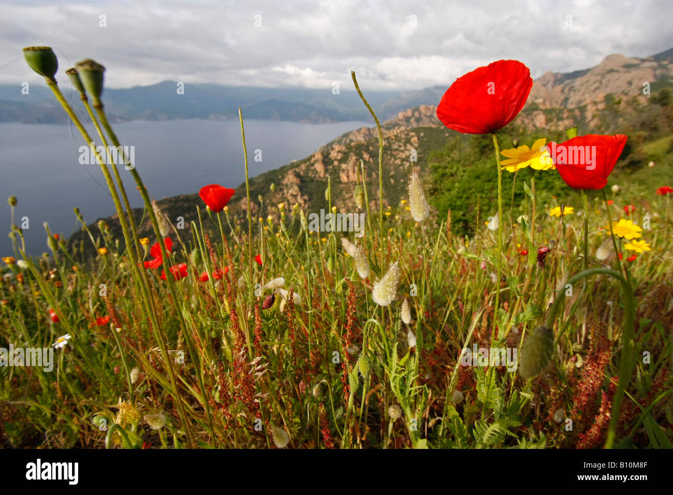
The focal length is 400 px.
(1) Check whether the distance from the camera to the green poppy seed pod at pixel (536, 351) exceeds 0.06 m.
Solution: yes
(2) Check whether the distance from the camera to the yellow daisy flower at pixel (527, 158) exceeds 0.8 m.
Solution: no
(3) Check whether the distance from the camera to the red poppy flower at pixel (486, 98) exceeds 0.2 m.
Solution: yes
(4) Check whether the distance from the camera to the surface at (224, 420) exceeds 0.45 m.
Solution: no
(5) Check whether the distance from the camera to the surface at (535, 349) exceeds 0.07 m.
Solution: yes
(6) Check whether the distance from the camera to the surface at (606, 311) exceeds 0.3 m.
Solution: yes
